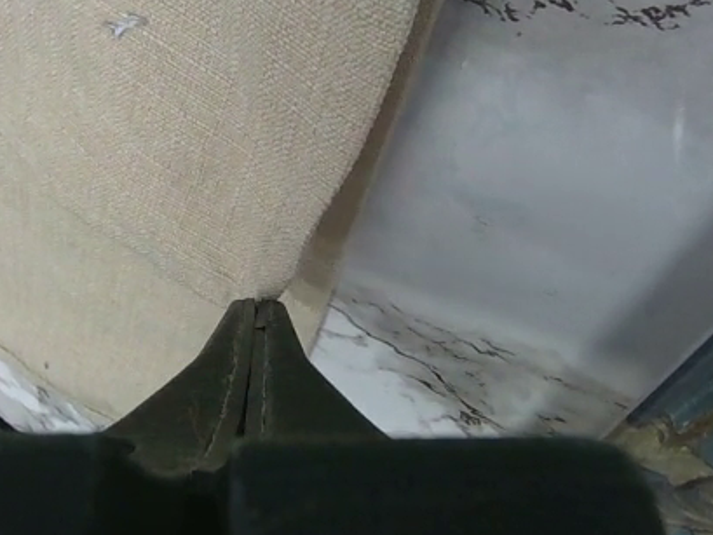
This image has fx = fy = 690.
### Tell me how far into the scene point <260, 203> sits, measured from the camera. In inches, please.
6 inches.

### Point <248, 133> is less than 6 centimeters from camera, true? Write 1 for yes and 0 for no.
0

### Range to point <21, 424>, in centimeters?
32 centimeters.

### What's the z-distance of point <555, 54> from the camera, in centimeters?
12 centimeters.

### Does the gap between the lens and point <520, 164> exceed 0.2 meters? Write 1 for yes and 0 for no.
0

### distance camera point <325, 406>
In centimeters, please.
9 centimeters.

